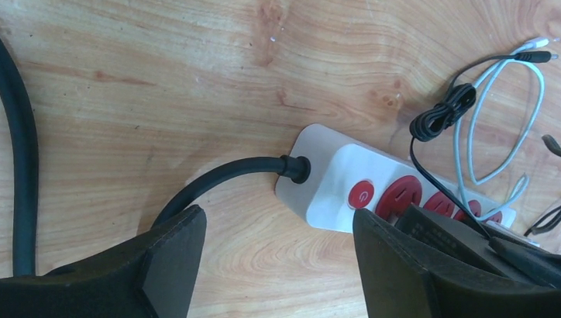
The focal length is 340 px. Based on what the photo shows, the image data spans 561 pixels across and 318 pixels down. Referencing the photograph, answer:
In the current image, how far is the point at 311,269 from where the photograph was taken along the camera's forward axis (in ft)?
0.735

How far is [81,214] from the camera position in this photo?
13.3cm

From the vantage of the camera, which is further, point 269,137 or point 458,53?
point 458,53

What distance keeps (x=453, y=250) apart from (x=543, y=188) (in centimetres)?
34.7

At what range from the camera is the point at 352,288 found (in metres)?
0.260

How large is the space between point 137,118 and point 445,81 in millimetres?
189

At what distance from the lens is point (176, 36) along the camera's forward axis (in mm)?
126

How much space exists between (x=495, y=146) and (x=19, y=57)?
0.327 m

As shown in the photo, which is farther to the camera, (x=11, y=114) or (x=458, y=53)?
(x=458, y=53)

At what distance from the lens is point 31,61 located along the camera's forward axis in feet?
0.349

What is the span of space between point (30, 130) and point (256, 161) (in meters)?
0.083

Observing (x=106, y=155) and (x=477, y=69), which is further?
(x=477, y=69)

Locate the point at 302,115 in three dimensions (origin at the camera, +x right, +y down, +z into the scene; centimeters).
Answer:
(1.1, -2.2, 17.0)

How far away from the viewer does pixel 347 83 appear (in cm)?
17.7

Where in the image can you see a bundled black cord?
(443, 112)

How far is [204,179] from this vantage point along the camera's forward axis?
0.144 meters

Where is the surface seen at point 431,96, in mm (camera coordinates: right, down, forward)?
(98, -40, 216)

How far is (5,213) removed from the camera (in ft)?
0.390
